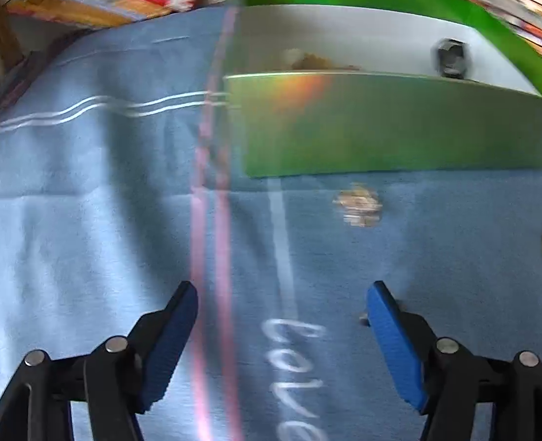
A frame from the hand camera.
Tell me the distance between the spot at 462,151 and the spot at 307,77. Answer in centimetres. Around 11.9 cm
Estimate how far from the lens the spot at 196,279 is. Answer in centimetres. Around 15.1 cm
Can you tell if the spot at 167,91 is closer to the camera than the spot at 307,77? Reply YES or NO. NO
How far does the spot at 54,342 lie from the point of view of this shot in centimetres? Around 13.0 cm
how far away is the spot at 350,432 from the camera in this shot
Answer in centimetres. Around 10.9 cm
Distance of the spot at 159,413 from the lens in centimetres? Around 11.4 cm
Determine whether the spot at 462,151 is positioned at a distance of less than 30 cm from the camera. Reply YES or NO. YES
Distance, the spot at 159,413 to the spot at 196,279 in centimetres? Around 7.2 cm
